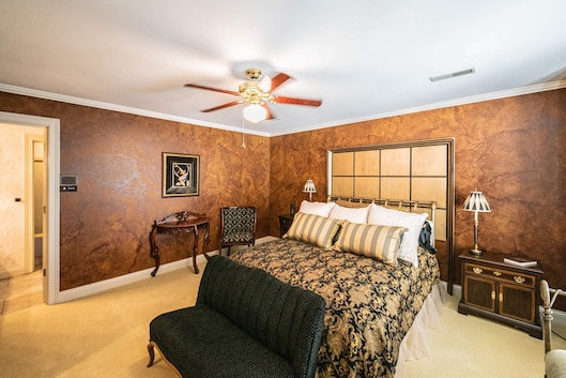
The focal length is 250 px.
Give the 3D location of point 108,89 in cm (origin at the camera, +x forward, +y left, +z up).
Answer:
(270, 197, 112)

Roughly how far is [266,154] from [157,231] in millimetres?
2635

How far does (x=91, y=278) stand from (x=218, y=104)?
9.35 ft

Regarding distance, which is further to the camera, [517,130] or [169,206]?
[169,206]

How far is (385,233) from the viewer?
2518 mm

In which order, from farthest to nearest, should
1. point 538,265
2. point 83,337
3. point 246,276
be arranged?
point 538,265 → point 83,337 → point 246,276

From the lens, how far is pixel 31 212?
150 inches

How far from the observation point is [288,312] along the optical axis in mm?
1537

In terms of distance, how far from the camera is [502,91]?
2.84m

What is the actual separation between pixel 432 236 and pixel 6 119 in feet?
16.8

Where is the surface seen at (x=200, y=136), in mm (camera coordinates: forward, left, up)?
(4249, 1446, 915)

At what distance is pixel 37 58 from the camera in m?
1.98

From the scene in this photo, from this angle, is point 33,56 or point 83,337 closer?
point 33,56

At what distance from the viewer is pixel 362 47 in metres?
1.88

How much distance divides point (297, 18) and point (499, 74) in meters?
2.13

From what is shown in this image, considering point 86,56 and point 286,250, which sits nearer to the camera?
point 86,56

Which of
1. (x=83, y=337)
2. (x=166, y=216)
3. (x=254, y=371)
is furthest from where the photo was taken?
(x=166, y=216)

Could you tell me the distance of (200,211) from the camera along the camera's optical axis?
171 inches

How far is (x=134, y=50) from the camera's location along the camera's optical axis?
1876mm

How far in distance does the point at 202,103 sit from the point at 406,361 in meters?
3.49

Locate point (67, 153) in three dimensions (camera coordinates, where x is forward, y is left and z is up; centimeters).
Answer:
(297, 268, 44)

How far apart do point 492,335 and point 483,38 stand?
8.58ft

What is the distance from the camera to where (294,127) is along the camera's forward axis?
4778mm
